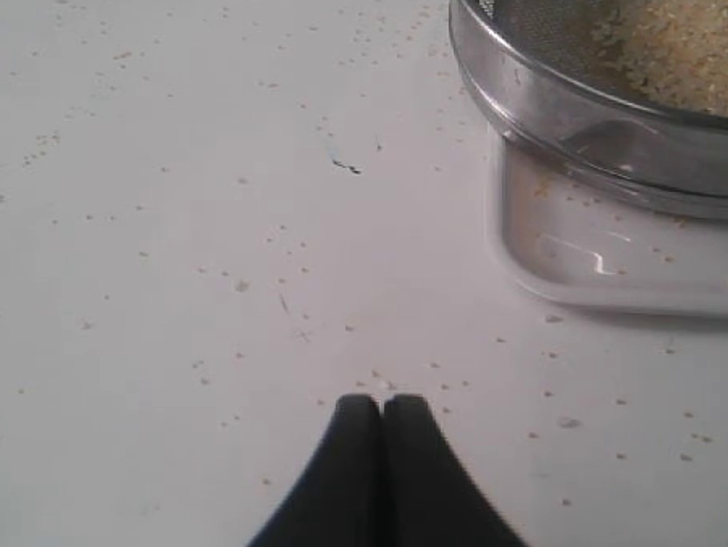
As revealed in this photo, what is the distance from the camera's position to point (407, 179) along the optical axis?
311 mm

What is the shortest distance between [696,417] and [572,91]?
10.6 cm

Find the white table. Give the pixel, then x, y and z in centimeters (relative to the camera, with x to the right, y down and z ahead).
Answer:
[99, 213], at (-10.5, -2.4, 31.5)

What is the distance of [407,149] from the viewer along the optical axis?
0.322 meters

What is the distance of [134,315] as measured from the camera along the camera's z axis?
0.282 metres

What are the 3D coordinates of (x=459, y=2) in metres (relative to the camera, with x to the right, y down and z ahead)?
(0.033, -0.094, 0.274)

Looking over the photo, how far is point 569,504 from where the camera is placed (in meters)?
0.227

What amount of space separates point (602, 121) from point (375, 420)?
177 millimetres

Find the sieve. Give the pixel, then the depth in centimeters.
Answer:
[630,133], 24.9 centimeters

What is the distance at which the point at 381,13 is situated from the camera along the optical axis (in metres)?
0.381

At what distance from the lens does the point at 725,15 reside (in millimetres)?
305

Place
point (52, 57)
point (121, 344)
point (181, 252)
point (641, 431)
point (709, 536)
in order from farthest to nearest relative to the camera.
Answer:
point (52, 57)
point (181, 252)
point (121, 344)
point (641, 431)
point (709, 536)

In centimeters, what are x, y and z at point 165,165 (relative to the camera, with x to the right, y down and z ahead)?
(-8.2, -4.5, 32.9)

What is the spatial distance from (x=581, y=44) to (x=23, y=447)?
0.259 meters

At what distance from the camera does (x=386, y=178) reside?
313 millimetres

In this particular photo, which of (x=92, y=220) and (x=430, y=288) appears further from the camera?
(x=92, y=220)

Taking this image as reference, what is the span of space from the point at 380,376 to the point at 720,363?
0.107 metres

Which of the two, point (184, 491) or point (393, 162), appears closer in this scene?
point (184, 491)

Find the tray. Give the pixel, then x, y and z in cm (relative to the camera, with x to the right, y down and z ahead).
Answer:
(662,270), at (10.2, -0.1, 27.3)

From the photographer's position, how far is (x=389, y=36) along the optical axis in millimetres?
370
